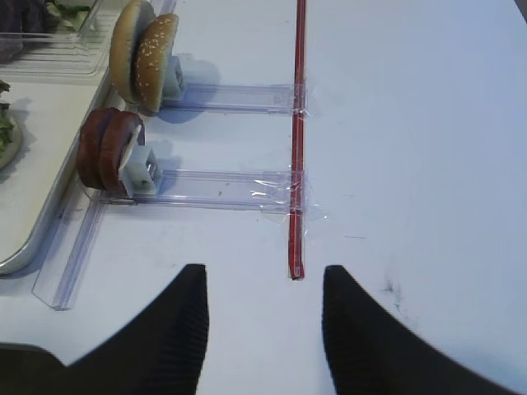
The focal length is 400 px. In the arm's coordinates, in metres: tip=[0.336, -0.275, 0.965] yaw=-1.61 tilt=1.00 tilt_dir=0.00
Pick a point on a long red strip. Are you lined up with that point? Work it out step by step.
Long red strip: pixel (296, 140)
Where the gripper would land, going straight down: (277, 392)
Error right in the image ≈ 0.022 m
Error up in the image ≈ 0.212 m
Image right, in the arm's axes = (cos(yaw), sin(yaw)) = (cos(-1.61), sin(-1.61)) = (-0.039, -0.999)
Image up, in the arm's axes = (-sin(yaw), cos(yaw)) = (0.999, -0.039)
Move = error right × image right + error up × image up = 0.022 × (-0.039, -0.999) + 0.212 × (0.999, -0.039) = (0.211, -0.030) m
New position = tip + move = (0.336, -0.275) + (0.211, -0.030) = (0.547, -0.305) m
Length of the move = √(0.211² + (-0.030)²) = 0.213 m
Lined up (within 0.02 m)? 0.213 ≥ 0.02, so no
